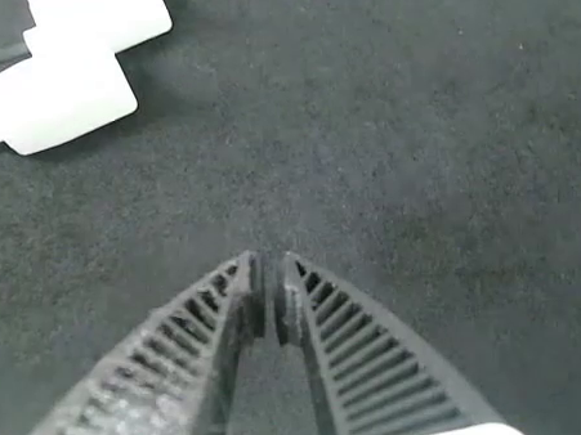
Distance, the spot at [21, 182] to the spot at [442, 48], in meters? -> ~0.170m
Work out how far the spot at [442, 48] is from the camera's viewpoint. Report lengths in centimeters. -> ~22.9cm
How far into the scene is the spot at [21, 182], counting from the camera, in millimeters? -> ~223mm
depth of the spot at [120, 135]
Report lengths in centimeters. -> ~22.7cm
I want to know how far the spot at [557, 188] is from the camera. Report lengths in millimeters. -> ~204mm
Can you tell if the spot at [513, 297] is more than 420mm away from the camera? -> no
